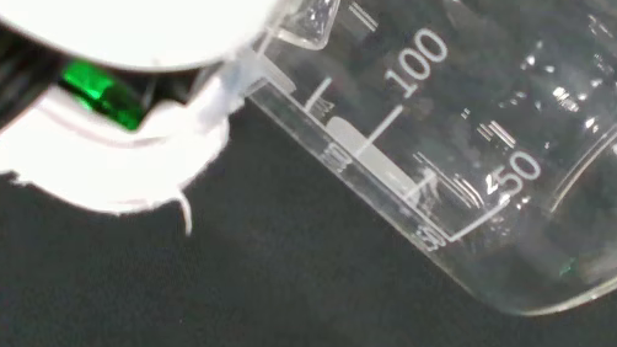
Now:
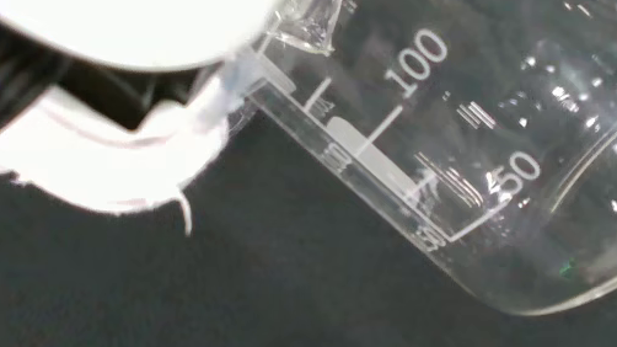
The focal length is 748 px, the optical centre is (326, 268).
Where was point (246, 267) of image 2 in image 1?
[234, 262]
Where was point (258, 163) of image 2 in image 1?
[246, 152]
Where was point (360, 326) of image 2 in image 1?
[351, 321]
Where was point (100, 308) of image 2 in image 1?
[82, 306]
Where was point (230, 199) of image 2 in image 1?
[217, 191]
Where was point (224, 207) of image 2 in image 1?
[211, 199]
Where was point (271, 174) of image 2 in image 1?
[259, 163]
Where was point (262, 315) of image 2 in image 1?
[251, 311]
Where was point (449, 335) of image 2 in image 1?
[440, 328]
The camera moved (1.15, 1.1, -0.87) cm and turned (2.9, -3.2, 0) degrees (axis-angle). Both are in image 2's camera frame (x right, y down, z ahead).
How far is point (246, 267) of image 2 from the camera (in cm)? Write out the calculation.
Match in image 1: (234, 262)
Lens distortion: small
Without the rotation = (234, 262) rotated by (-2.9, 3.2, 0) degrees = (276, 300)
Shift in y = 300 − 267 = 33 px
Pixels from centre = 300 − 268 = 32 px
Depth = (focal length × move down − pixels from centre × move ahead) ÷ shift = (748 × 1.1 − 32 × (-0.87)) ÷ 33 = (822.8 − (-27.84)) ÷ 33 = 850.64 ÷ 33 = 25.8 cm
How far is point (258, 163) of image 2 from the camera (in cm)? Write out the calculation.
Match in image 1: (246, 152)
Lens distortion: small
Without the rotation = (246, 152) rotated by (-2.9, 3.2, 0) degrees = (288, 191)
Shift in x = 288 − 258 = 30 px
Pixels from centre = 288 − 326 = -38 px
Depth = (focal length × move right − pixels from centre × move ahead) ÷ shift = (748 × 1.15 − (-38) × (-0.87)) ÷ 30 = (860.2 − 33.06) ÷ 30 = 827.14 ÷ 30 = 27.6 cm
